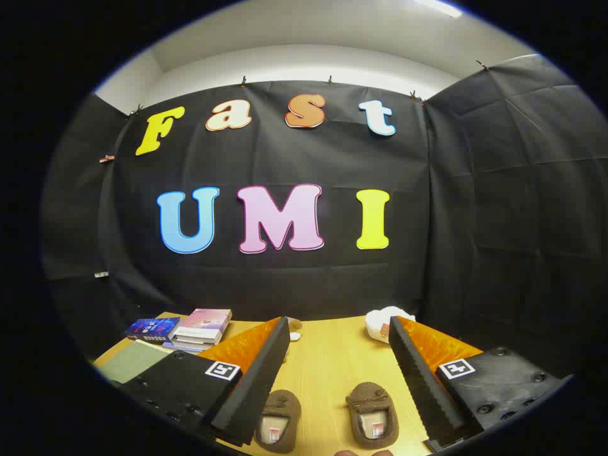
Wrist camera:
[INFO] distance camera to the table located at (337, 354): 50.6 centimeters
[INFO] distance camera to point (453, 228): 80.7 centimeters
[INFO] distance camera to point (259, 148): 85.3 centimeters
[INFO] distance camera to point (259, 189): 85.4 centimeters
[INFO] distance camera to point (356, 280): 89.8 centimeters
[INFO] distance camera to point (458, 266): 76.3 centimeters
